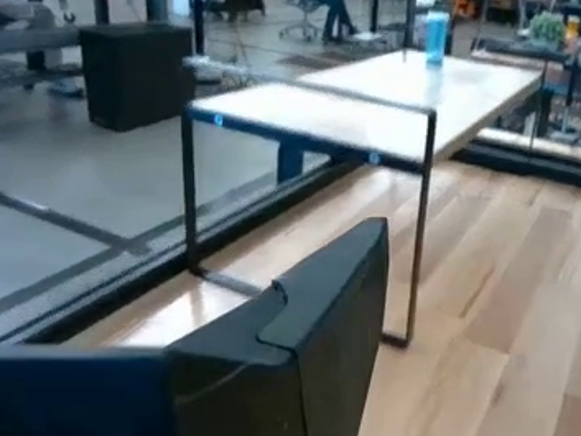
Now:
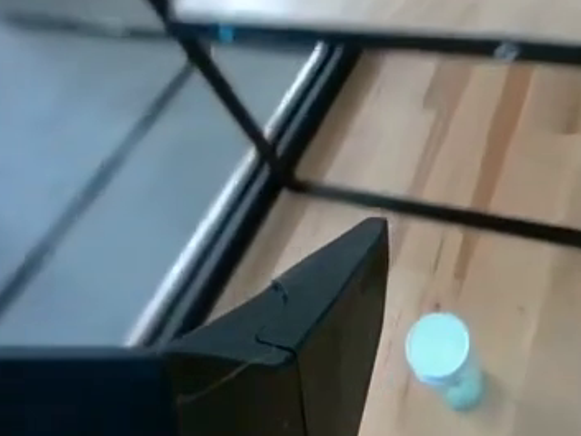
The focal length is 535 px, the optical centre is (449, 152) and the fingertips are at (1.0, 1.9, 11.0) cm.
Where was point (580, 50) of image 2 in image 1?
[411, 163]
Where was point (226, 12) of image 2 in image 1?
[221, 111]
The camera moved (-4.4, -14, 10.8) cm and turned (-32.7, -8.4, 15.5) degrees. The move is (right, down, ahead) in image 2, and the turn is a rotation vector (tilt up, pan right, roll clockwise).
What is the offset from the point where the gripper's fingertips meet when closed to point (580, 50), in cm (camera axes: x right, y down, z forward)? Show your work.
In image 1: (411, 163)
Lens distortion: small
Without the rotation = (411, 163) rotated by (32.7, 8.4, -15.5) degrees = (449, -172)
Shift in y = -172 - 50 = -222 px
Pixels from centre = -172 - 152 = -324 px
Depth = (focal length * move down - pixels from centre * move ahead) / shift = (535 * (-14) - (-324) * 10.8) / (-222) = (-7490 - (-3499.2)) / (-222) = -3990.8 / (-222) = 18.0 cm
Right of the camera = (x - centre x) * depth / focal length = (580 - 449) * 18.0 / 535 = 4.4 cm
Down from the camera = (y - centre y) * depth / focal length = (50 - 152) * 18.0 / 535 = -3.4 cm
Offset = (right, down, depth) - fingertips = (4.4, -3.4, 18.0) - (1.0, 1.9, 11.0) = (3.4, -5.3, 7.0) cm
Is that point where the fingertips would close? no
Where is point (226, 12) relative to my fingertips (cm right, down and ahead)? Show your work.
In image 1: (221, 111)
Lens distortion: small
Without the rotation = (221, 111) rotated by (32.7, 8.4, -15.5) degrees = (227, -165)
Shift in y = -165 - 12 = -177 px
Pixels from centre = -165 - 152 = -317 px
Depth = (focal length * move down - pixels from centre * move ahead) / shift = (535 * (-14) - (-317) * 10.8) / (-177) = (-7490 - (-3423.6)) / (-177) = -4066.4 / (-177) = 23.0 cm
Right of the camera = (x - centre x) * depth / focal length = (226 - 449) * 23.0 / 535 = -9.6 cm
Down from the camera = (y - centre y) * depth / focal length = (12 - 152) * 23.0 / 535 = -6.0 cm
Offset = (right, down, depth) - fingertips = (-9.6, -6.0, 23.0) - (1.0, 1.9, 11.0) = (-10.6, -7.9, 12.0) cm
Is that point where the fingertips would close? no
